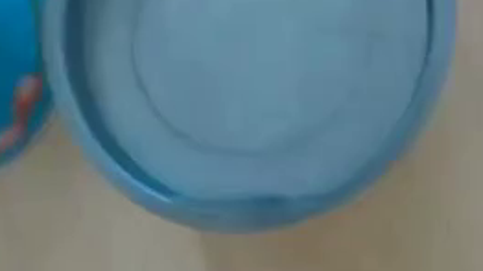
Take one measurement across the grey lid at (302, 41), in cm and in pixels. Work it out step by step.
Physical size ≈ 6.8 cm
Endpoints: (48, 41), (450, 41)
Size in pixels = 450 - 48 = 402 px
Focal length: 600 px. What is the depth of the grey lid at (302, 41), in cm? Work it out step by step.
Depth = focal length · physical size / size in pixels = 600 · 6.8 / 402 = 10.1 cm
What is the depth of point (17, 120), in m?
0.156
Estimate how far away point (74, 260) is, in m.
0.166
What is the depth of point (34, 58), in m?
0.154
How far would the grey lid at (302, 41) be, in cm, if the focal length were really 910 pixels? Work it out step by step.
Depth = focal length · physical size / size in pixels = 910 · 6.8 / 402 = 15.4 cm
